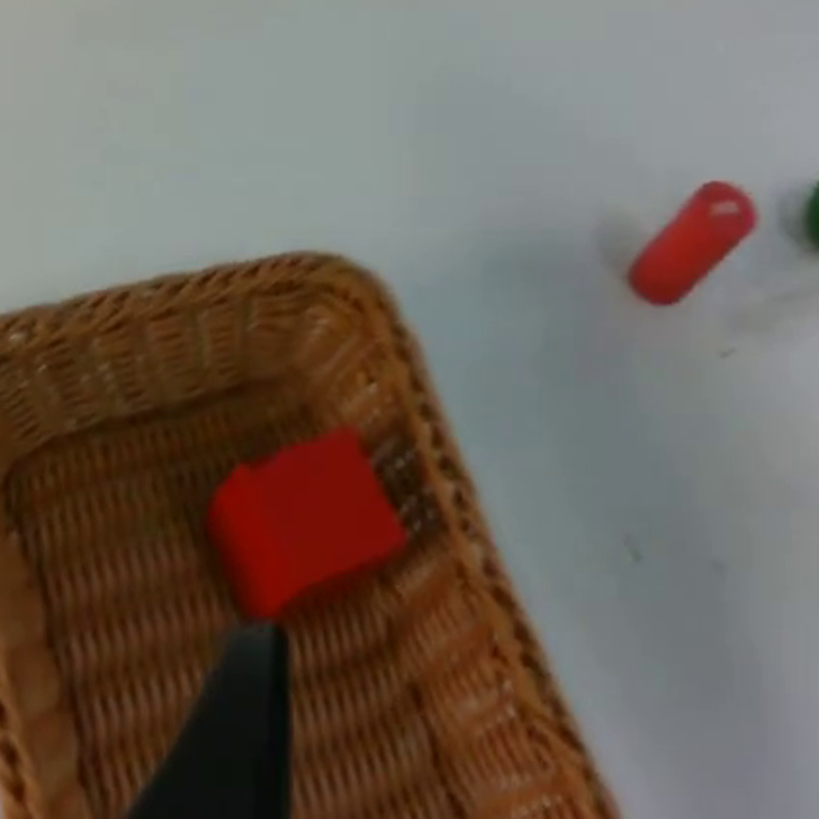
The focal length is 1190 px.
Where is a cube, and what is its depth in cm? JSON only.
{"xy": [304, 516], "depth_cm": 41.7}
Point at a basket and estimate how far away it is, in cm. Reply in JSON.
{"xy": [137, 302], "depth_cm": 44.9}
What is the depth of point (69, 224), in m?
0.54
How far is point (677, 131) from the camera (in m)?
0.61
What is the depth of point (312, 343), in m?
0.49
